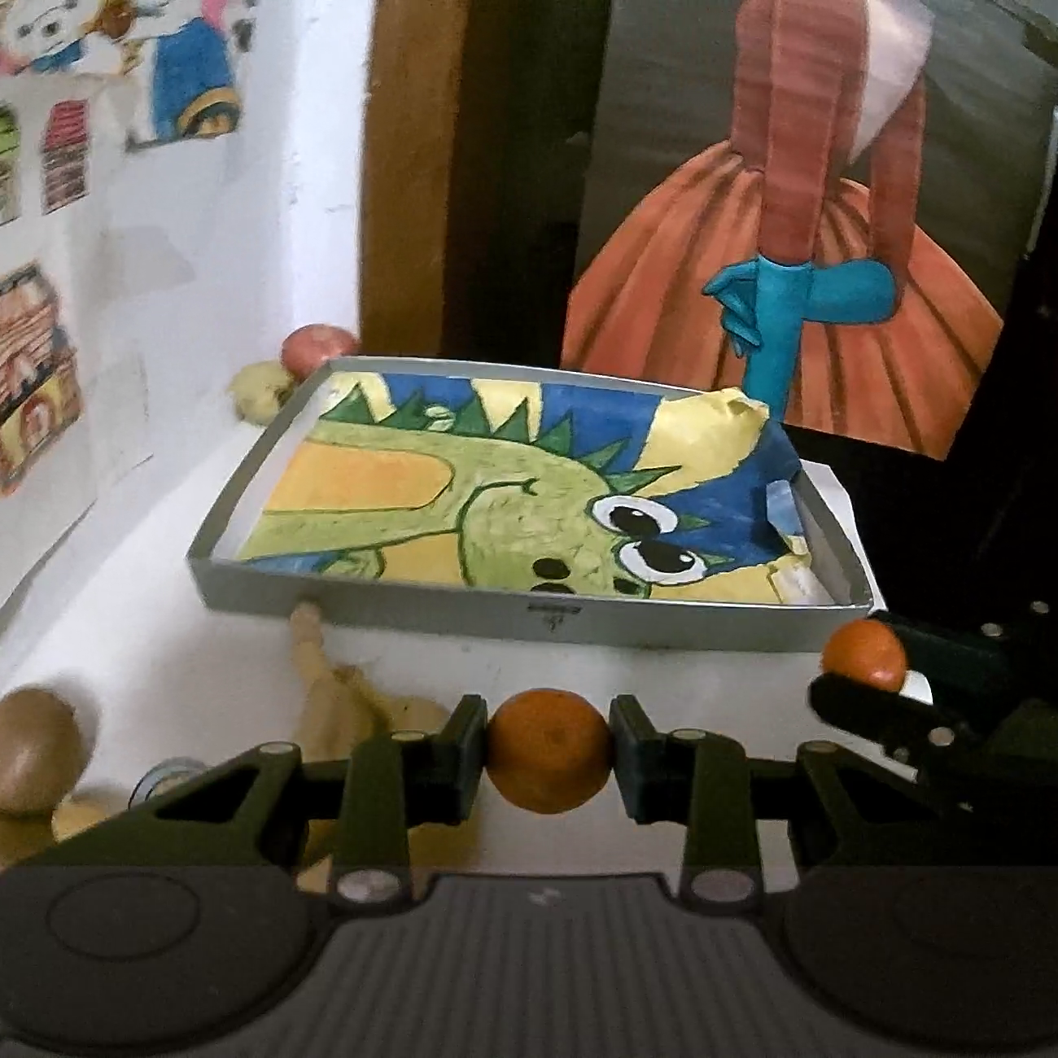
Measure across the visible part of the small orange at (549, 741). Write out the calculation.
True size ≈ 3.2 cm
Edge pixels: (548, 813), (550, 689)
Size in the image = √((550 - 548)² + (813 - 689)²) = 124 px
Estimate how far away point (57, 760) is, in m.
0.171
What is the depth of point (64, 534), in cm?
26.4
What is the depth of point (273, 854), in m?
0.072
